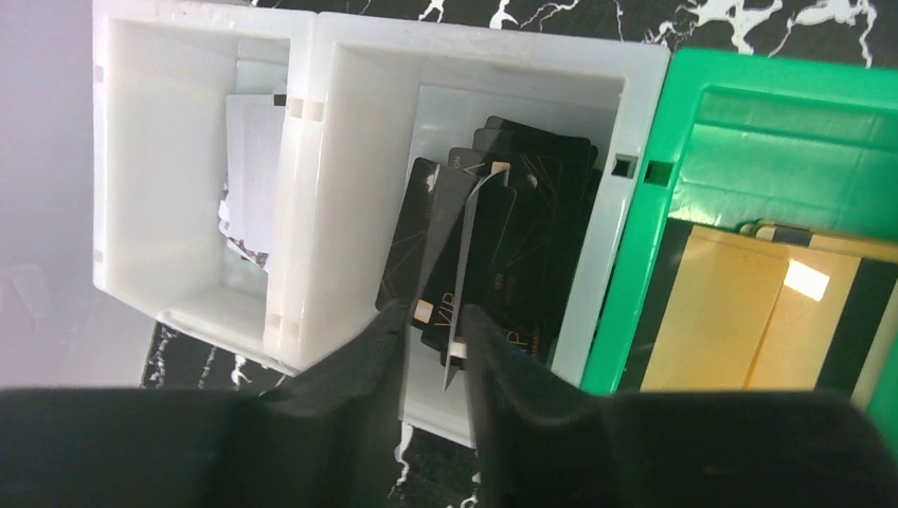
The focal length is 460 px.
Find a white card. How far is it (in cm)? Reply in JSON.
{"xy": [253, 159], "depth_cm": 27.0}
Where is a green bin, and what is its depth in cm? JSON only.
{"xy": [784, 86], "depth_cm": 12.2}
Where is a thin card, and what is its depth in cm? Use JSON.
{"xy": [464, 266], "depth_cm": 23.0}
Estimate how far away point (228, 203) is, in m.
0.284
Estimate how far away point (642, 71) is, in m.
0.134
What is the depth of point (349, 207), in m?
0.206
